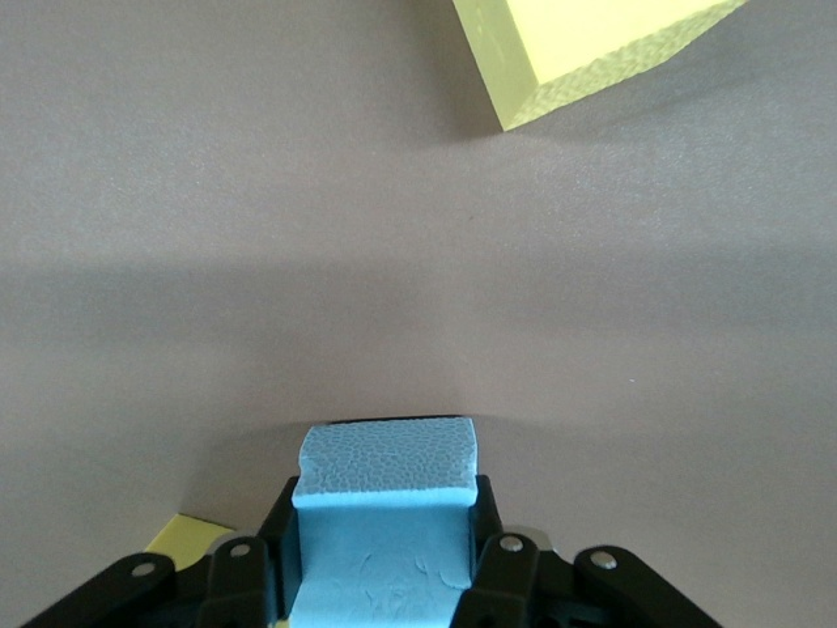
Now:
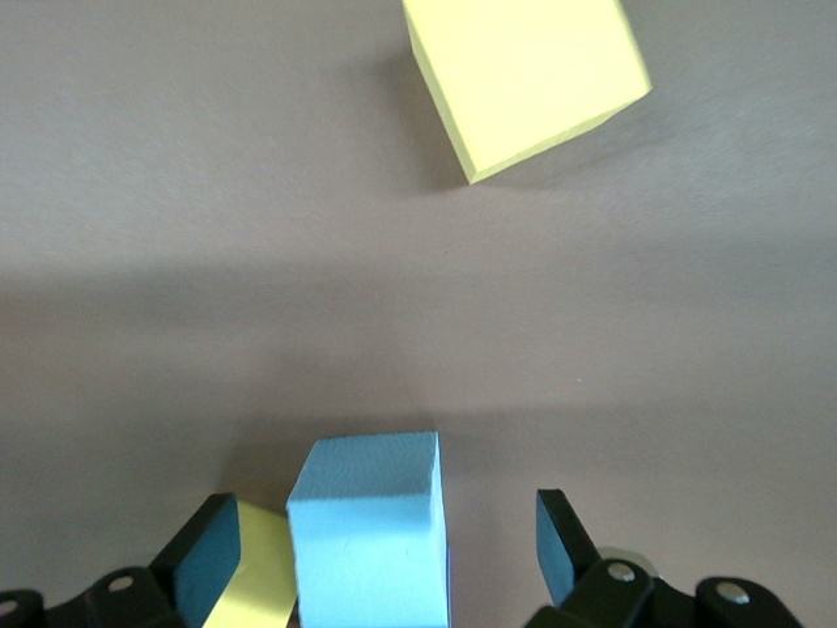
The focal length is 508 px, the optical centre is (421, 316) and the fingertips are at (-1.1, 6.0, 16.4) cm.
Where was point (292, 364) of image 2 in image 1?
[274, 356]
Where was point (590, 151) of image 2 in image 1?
[654, 93]
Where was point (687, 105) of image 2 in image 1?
[777, 37]
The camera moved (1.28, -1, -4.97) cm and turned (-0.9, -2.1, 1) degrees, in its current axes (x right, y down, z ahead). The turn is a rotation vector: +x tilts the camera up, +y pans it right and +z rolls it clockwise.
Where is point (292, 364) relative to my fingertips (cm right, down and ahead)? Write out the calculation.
Same point in image 1: (274, 356)
Lens distortion: small
With the camera's turn undone = (274, 356) rotated by (0.9, 2.1, -1) degrees = (295, 350)
Disparity in y = 350 - 364 = -14 px
Pixels from centre = 350 - 316 = 34 px
Depth = (focal length · move down - pixels from centre · move ahead) / disparity = (508 · (-1) - 34 · (-4.97)) / (-14) = (-508 - (-168.98)) / (-14) = -339.02 / (-14) = 24.2 cm
Right of the camera = (x - centre x) · depth / focal length = (292 - 421) · 24.2 / 508 = -6.1 cm
Down from the camera = (y - centre y) · depth / focal length = (364 - 316) · 24.2 / 508 = 2.3 cm
From the fingertips = (right, down, depth) - fingertips = (-6.1, 2.3, 24.2) - (-1.1, 6.0, 16.4) = (-5.0, -3.7, 7.8) cm
Between the fingers? no
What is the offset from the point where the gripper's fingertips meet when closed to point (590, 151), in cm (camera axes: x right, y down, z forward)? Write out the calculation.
Same point in image 1: (654, 93)
Lens distortion: small
With the camera's turn undone = (654, 93) rotated by (0.9, 2.1, -1) degrees = (675, 75)
Disparity in x = 675 - 590 = 85 px
Pixels from centre = 675 - 421 = 254 px
Depth = (focal length · move right - pixels from centre · move ahead) / disparity = (508 · 1.28 - 254 · (-4.97)) / 85 = (650.24 - (-1262.38)) / 85 = 1912.62 / 85 = 22.5 cm
Right of the camera = (x - centre x) · depth / focal length = (590 - 421) · 22.5 / 508 = 7.5 cm
Down from the camera = (y - centre y) · depth / focal length = (151 - 316) · 22.5 / 508 = -7.3 cm
From the fingertips = (right, down, depth) - fingertips = (7.5, -7.3, 22.5) - (-1.1, 6.0, 16.4) = (8.6, -13.3, 6.1) cm
Between the fingers? no
